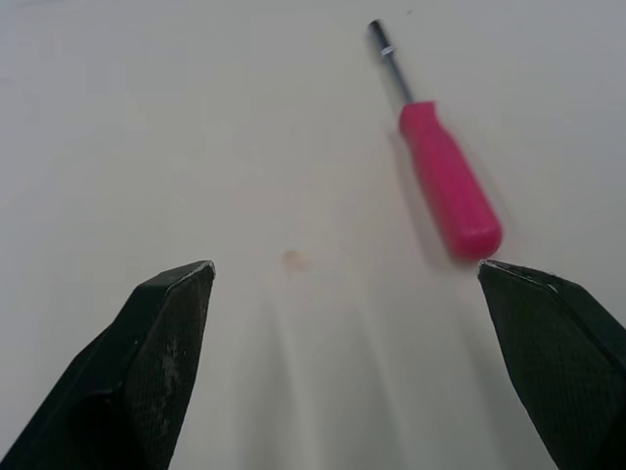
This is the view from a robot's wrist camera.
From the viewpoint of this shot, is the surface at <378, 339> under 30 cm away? yes
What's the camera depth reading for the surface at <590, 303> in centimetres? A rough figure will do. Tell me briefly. About 7 cm.
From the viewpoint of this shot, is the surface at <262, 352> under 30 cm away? yes
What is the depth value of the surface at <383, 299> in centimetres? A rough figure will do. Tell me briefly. 16 cm from the camera.
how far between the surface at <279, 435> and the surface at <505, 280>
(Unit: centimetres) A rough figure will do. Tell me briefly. Roughly 9 cm.
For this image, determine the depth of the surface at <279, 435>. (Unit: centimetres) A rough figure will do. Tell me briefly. Somewhere near 14 cm.
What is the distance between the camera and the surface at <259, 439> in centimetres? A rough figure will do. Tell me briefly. 14 cm, roughly.
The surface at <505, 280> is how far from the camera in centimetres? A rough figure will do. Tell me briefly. The camera is 9 cm from the surface at <505, 280>.
